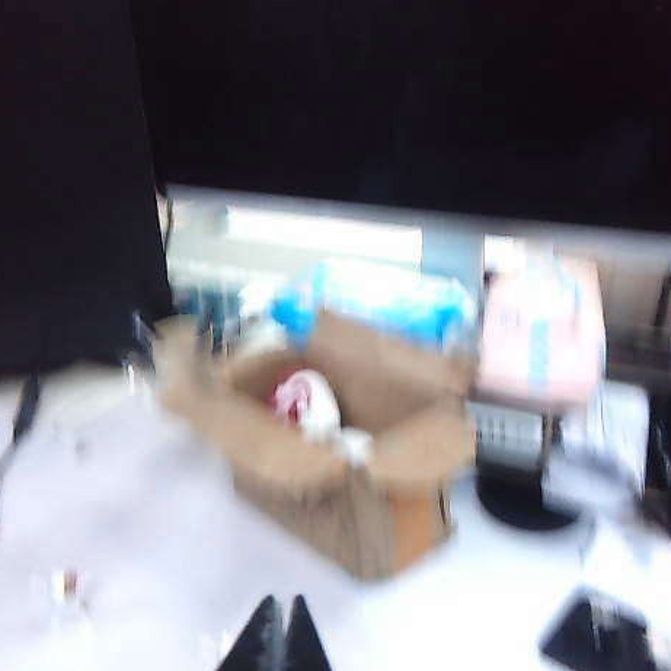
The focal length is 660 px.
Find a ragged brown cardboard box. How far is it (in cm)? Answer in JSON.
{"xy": [376, 515], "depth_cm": 51.5}
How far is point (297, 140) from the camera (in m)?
0.657
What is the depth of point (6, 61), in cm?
64.1
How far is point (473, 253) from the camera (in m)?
0.725
